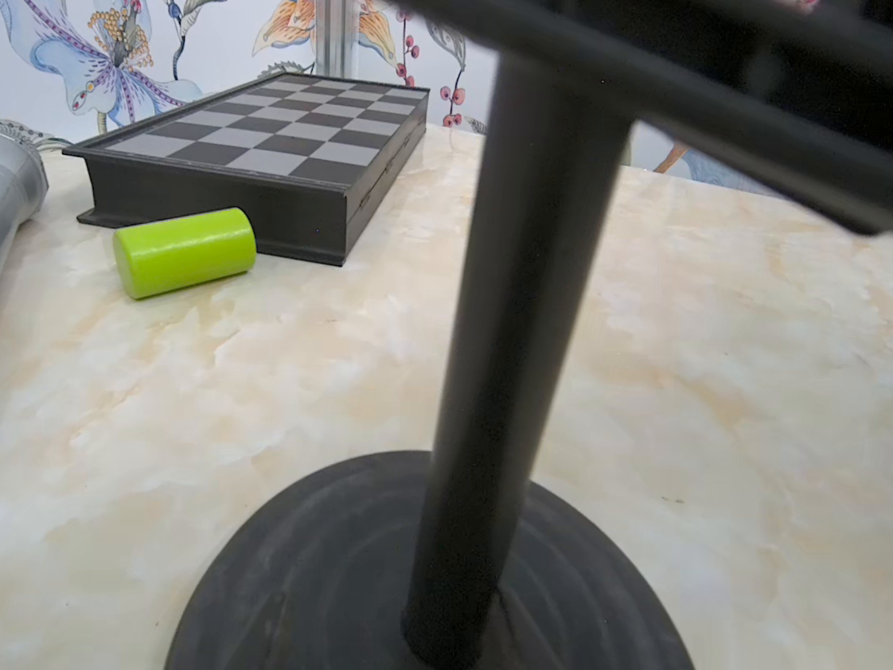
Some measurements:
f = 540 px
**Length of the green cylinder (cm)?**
Around 5.9 cm, longest side.

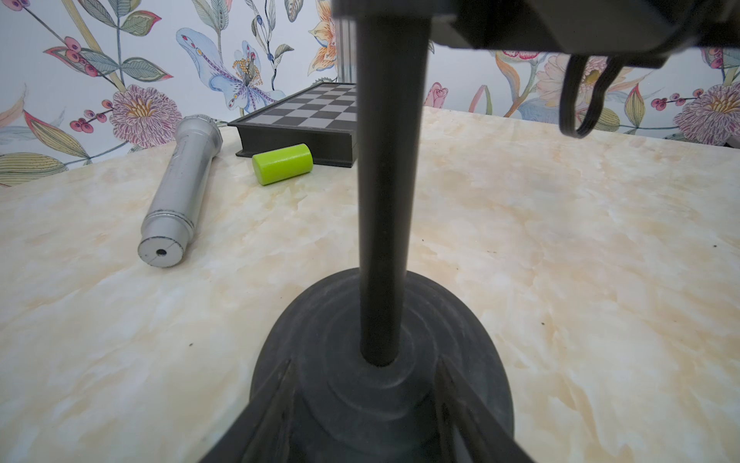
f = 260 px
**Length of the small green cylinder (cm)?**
Around 6.1 cm, longest side.

